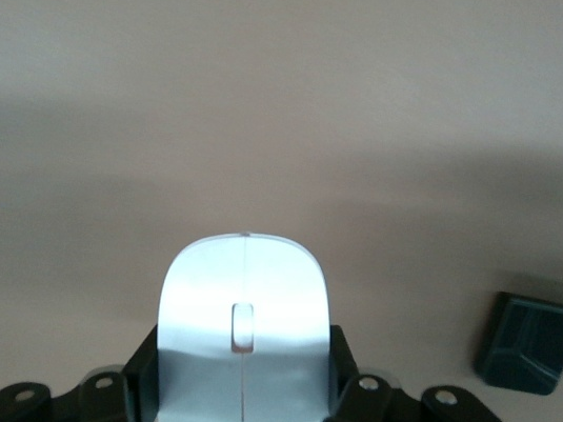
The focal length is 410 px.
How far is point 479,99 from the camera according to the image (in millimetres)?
313

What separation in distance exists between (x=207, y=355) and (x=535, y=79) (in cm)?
32.0

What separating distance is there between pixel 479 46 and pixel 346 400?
0.960 ft

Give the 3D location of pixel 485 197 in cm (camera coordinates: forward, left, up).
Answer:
(33.2, -16.5, 1.1)

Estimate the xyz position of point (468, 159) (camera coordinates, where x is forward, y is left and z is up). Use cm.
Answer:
(32.4, -14.8, 4.1)

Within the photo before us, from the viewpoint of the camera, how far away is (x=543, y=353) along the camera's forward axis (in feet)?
1.15

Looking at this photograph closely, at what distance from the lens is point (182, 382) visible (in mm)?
131

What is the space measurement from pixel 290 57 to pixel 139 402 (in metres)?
0.25

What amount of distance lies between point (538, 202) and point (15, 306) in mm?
438

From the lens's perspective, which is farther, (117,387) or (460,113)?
(460,113)

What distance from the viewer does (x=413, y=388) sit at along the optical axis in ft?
1.21

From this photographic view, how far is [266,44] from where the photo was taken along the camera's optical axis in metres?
0.29

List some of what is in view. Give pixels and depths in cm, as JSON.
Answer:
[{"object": "white mouse", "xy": [244, 325], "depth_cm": 13.1}]

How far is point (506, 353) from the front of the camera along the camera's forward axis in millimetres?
349

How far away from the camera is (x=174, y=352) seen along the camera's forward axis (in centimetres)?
13.2

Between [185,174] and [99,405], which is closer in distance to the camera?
[99,405]

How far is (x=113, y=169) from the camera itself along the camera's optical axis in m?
0.31

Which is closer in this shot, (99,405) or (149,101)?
(99,405)
